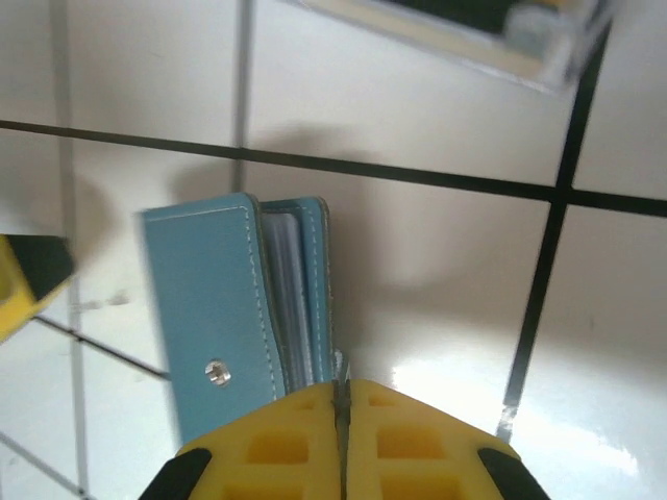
What's the distance to the surface at (56, 423) from the camera position? Give it in inches. Answer in a sentence. Answer: I'd say 9.1 in.
How far off is the surface at (584, 386) from whoever took this picture? Give it in inches. Tell me briefly. Answer: Maybe 4.1 in.
please estimate depth for the surface at (201, 303)
Give it in inches. Tell me briefly. Answer: Depth: 4.6 in.
Taking depth into account, what's the distance between the surface at (548, 33) and the surface at (201, 303)? Give it in inches. Tell me briefly. Answer: Just about 4.2 in.
When you look at this photo, can you tell me which of the two, the surface at (40, 114) or the surface at (213, 89), is positioned farther away from the camera that took it? Answer in a sentence. Answer: The surface at (40, 114) is the more distant one.
What distance is the surface at (548, 33) from the camera at? Give it in inches. Answer in a sentence. Answer: That's 3.3 in.
Find the depth of the surface at (302, 169). Give it in inches. Answer in a sentence. Answer: Its depth is about 5.1 in.
